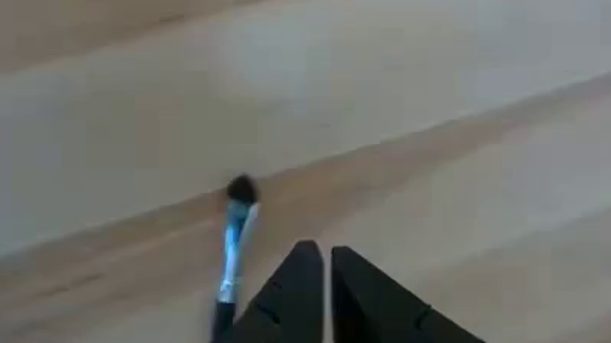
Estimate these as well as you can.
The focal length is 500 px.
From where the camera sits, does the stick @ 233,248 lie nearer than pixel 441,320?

no

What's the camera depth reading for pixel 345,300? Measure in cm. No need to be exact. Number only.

9

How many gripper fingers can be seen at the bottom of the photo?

Two gripper fingers can be seen.

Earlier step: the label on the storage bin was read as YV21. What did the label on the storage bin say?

It said YV21.

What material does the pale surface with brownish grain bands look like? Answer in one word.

Wood

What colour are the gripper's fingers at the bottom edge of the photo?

The gripper's fingers are black.

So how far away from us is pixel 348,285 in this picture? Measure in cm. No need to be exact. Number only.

8

